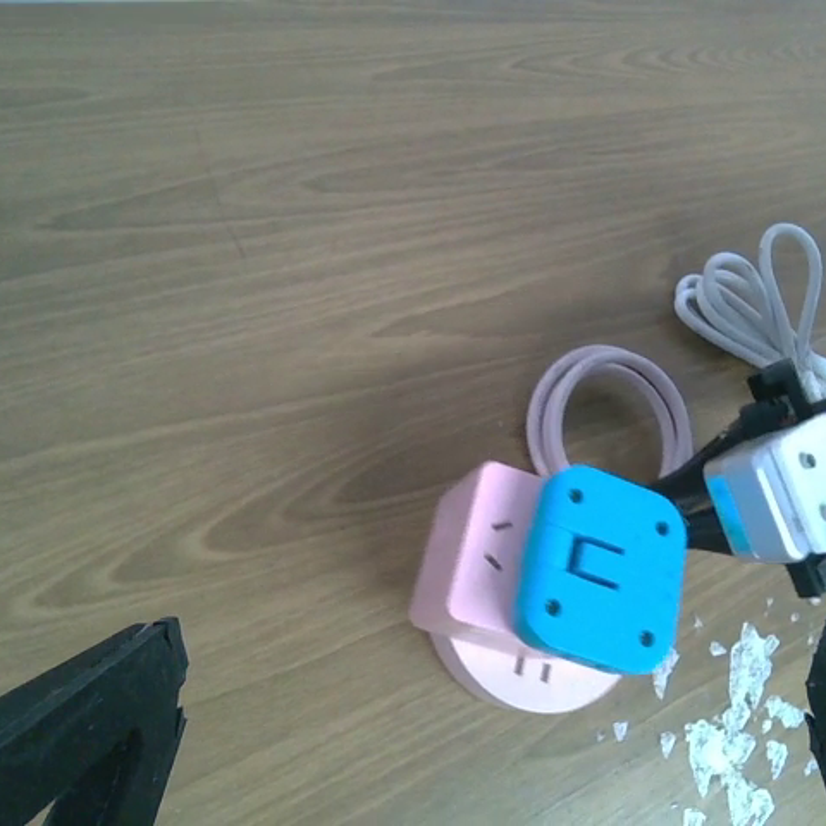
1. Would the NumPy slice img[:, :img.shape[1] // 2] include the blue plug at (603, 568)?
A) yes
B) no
B
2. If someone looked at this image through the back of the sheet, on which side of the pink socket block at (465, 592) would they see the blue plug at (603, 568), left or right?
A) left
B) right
A
